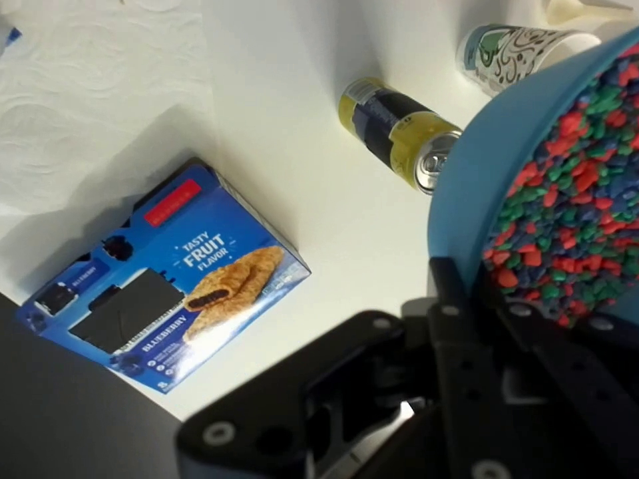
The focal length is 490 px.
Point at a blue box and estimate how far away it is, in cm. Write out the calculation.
Position in the image: (153, 300)
Endpoints: (88, 357), (254, 210)
Span in the image = √((254 − 88)² + (357 − 210)²) = 222 px
True span ≈ 19.8 cm
Depth = focal length × true span / span in the image = 490 × 19.8 / 222 = 43.7 cm
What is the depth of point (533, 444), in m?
0.085
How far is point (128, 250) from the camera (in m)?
0.404
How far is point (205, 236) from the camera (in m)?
0.426
